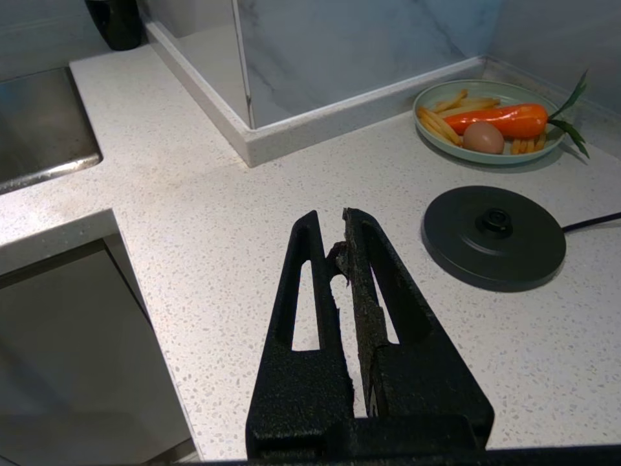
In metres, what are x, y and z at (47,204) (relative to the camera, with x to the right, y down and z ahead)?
(-0.321, -0.035, 0.505)

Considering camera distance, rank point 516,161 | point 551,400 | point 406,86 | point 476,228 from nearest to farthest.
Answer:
point 551,400 < point 476,228 < point 516,161 < point 406,86

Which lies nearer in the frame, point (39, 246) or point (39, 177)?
point (39, 246)

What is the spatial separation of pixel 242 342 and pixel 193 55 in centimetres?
45.9

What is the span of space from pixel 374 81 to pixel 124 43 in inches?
20.56

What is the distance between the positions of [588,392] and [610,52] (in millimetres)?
426

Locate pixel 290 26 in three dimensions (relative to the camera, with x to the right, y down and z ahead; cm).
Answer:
(-2.3, -23.1, 46.4)

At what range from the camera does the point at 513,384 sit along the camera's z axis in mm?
328

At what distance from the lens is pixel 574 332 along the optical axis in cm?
35.7

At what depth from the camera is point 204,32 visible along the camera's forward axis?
53.5 centimetres

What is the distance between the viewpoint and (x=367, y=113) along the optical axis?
58.9cm

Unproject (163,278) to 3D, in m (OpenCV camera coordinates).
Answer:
(-0.148, 0.046, 0.417)

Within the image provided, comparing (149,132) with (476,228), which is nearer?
(476,228)

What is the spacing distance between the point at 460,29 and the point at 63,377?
80.3 centimetres

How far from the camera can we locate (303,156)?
1.809ft

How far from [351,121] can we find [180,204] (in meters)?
0.259

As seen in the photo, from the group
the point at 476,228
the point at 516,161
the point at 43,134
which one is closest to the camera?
the point at 476,228

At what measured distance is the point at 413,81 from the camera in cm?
60.5

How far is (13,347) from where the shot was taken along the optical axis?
0.568 meters

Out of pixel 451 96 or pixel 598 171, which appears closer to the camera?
pixel 598 171

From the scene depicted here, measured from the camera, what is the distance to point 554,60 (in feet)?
1.887

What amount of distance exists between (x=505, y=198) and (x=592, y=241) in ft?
0.311

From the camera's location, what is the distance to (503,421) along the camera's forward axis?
0.309m
